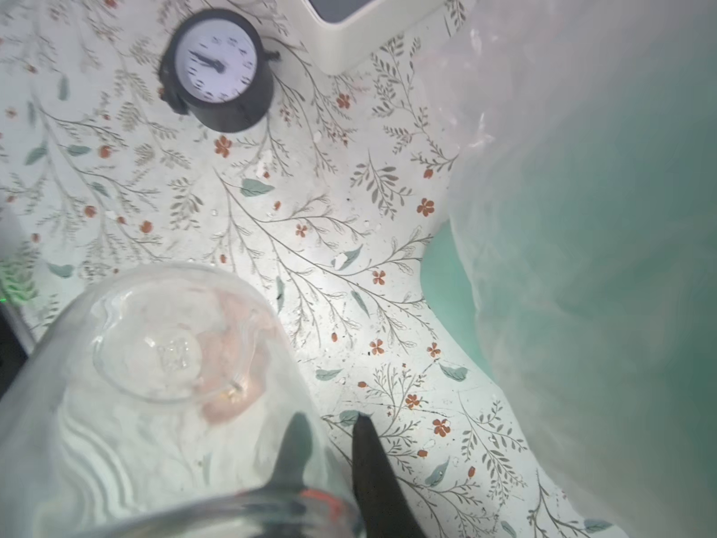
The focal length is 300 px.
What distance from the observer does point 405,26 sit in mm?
299

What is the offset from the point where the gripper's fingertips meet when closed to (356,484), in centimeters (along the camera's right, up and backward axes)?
(0.7, 0.1, 2.4)

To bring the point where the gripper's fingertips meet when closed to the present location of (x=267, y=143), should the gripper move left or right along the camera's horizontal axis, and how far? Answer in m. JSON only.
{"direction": "left", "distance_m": 0.083}

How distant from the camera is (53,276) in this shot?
26.6cm

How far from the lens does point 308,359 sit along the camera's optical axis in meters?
0.289

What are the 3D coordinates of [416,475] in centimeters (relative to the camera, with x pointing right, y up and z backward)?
(5.4, -18.4, -29.7)

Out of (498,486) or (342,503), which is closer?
(342,503)

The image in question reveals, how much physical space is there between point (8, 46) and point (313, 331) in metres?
0.408

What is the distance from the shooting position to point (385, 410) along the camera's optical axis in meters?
0.295

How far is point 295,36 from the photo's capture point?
294 millimetres

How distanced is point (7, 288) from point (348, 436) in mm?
357

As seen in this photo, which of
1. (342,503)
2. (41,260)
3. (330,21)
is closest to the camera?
(342,503)

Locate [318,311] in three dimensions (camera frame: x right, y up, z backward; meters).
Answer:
(-0.040, -0.038, -0.291)

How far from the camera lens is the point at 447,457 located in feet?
0.985

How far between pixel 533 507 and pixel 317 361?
0.797 feet

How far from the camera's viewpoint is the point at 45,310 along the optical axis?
0.870 feet

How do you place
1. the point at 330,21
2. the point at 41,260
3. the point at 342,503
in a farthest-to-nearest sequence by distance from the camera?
the point at 41,260
the point at 330,21
the point at 342,503

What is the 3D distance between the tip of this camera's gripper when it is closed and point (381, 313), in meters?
0.203

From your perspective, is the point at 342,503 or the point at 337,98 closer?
the point at 342,503

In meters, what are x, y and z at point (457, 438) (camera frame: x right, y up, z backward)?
(0.093, -0.151, -0.302)

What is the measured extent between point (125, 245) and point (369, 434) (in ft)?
0.998

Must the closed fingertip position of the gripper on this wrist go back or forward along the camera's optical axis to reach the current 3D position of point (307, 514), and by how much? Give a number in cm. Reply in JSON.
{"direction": "back", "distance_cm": 3.5}

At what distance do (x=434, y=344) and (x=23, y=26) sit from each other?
1.669 feet

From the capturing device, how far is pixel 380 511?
63mm

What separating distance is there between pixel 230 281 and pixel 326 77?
0.209 meters

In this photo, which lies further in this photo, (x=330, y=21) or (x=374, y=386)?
(x=374, y=386)

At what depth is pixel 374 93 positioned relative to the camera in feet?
0.987
